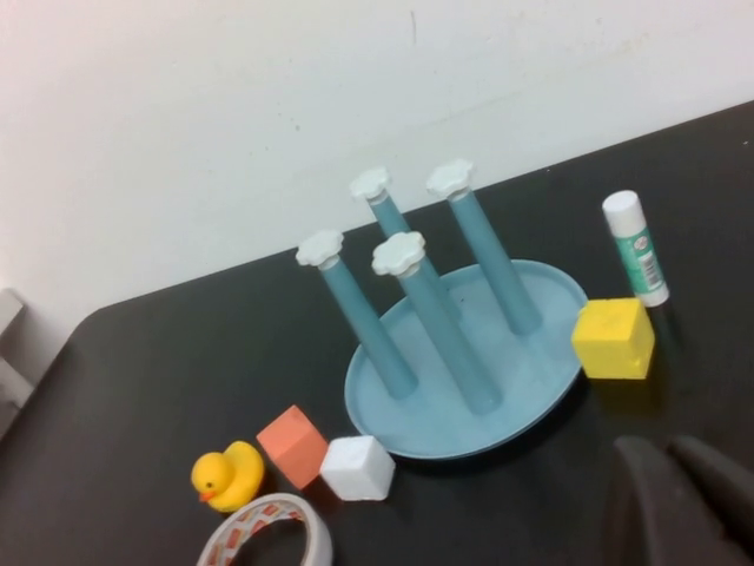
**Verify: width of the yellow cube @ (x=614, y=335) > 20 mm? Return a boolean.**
True

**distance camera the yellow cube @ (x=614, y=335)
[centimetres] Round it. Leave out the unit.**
37

